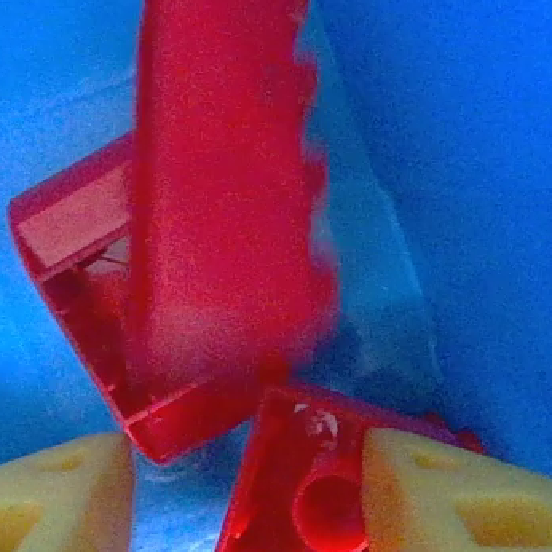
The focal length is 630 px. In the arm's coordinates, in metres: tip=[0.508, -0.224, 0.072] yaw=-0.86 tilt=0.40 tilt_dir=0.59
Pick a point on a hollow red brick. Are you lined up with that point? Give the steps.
Hollow red brick: at (75, 272)
Where the gripper would land: (243, 452)
Error right in the picture: about -0.030 m
Error up in the picture: about 0.027 m
Picture right, in the arm's axes = (cos(yaw), sin(yaw)) = (cos(-0.86), sin(-0.86)) = (0.652, -0.758)
Picture up, in the arm's axes = (-sin(yaw), cos(yaw)) = (0.758, 0.652)
Move = error right * picture right + error up * picture up = -0.030 * (0.652, -0.758) + 0.027 * (0.758, 0.652) = (0.001, 0.040) m
New position = tip + move = (0.508, -0.224) + (0.001, 0.040) = (0.509, -0.184) m
Distance to move = sqrt(0.001^2 + 0.040^2) = 0.040 m
Lined up (within 0.02 m)? 0.040 >= 0.02, so no
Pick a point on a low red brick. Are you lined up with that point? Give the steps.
Low red brick: at (300, 527)
Where the gripper would land: (243, 452)
Error right in the picture: about 0.008 m
Error up in the picture: about -0.007 m
Picture right, in the arm's axes = (cos(yaw), sin(yaw)) = (cos(-0.86), sin(-0.86)) = (0.652, -0.758)
Picture up, in the arm's axes = (-sin(yaw), cos(yaw)) = (0.758, 0.652)
Move = error right * picture right + error up * picture up = 0.008 * (0.652, -0.758) + (-0.007) * (0.758, 0.652) = (0.000, -0.011) m
New position = tip + move = (0.508, -0.224) + (0.000, -0.011) = (0.508, -0.235) m
Distance to move = sqrt(0.000^2 + (-0.011)^2) = 0.011 m
Lined up (within 0.02 m)? 0.011 < 0.02, so yes
